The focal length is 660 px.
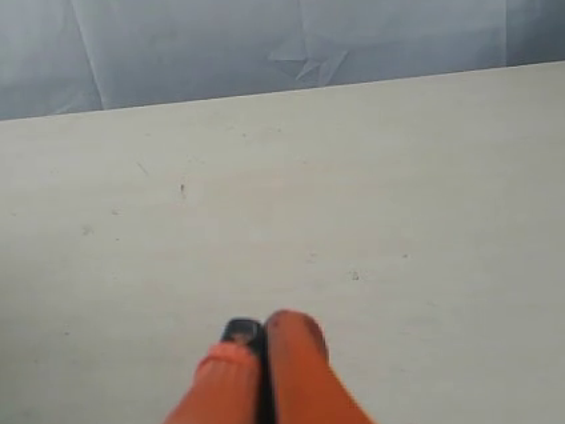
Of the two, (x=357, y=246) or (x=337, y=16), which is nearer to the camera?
(x=357, y=246)

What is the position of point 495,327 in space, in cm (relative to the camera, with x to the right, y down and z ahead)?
(11.9, 6.5, 37.6)

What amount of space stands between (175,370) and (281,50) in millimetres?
449

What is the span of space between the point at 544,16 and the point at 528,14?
1.9cm

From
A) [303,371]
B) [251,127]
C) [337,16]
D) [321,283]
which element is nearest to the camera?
[303,371]

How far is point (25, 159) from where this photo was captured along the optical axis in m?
0.609

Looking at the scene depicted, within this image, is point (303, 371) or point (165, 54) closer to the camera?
point (303, 371)

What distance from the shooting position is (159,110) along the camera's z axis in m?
0.672

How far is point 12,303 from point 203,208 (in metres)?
0.151

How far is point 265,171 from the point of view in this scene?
547mm

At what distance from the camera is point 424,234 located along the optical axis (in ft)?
1.488

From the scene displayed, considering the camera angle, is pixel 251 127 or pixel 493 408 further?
pixel 251 127

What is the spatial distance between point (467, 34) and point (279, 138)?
27.4cm

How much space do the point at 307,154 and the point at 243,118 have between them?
0.103 meters

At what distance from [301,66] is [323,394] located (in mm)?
675

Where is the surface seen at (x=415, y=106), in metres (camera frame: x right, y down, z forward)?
(0.125, -0.100, 0.621)

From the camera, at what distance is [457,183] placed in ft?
1.649

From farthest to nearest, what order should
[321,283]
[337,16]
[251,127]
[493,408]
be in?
[337,16]
[251,127]
[321,283]
[493,408]

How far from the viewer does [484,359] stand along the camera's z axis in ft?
1.174

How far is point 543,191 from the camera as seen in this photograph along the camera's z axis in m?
0.482

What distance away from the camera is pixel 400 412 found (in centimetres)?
33.5

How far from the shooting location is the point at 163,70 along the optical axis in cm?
73.6

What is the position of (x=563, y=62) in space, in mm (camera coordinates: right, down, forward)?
(284, -152, 670)
